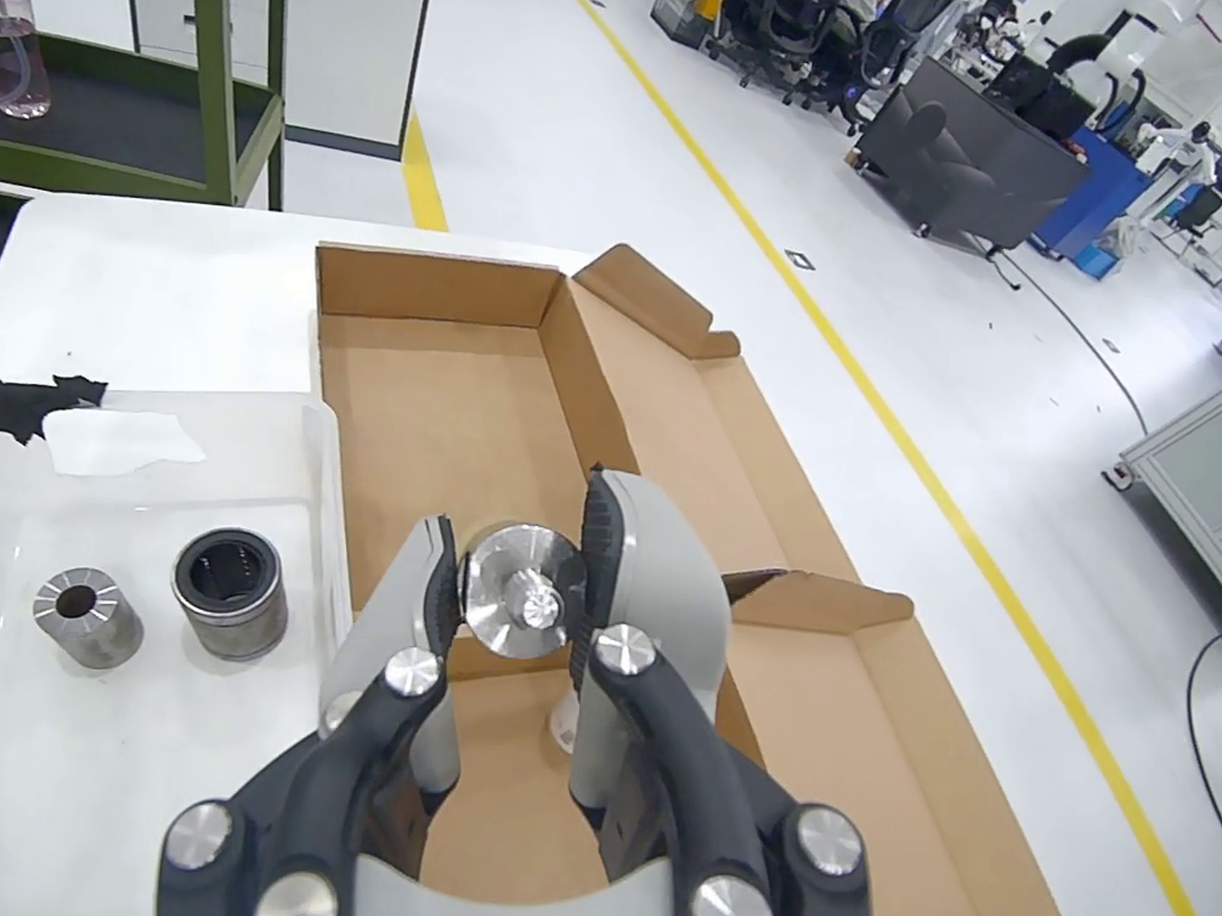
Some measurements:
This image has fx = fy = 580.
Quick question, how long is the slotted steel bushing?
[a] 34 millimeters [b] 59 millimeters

[b]

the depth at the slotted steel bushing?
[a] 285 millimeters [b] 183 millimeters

[a]

